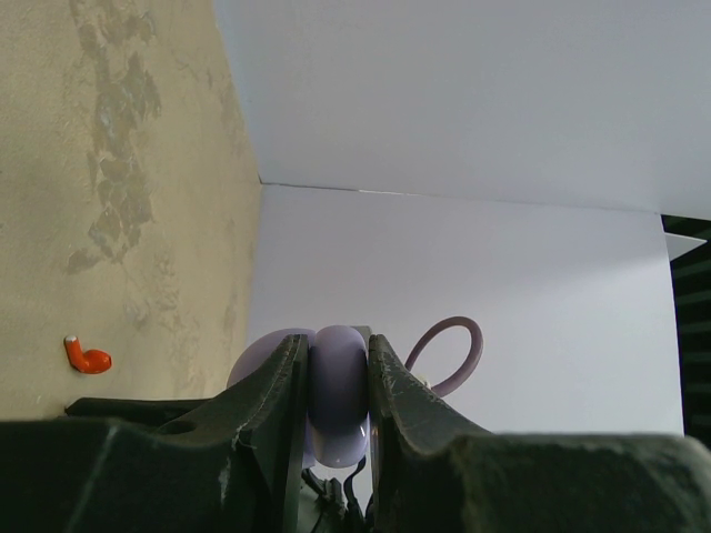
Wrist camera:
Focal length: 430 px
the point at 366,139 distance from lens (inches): 29.6
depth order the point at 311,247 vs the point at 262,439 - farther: point at 311,247
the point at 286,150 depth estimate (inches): 31.2
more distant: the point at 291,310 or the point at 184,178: point at 291,310
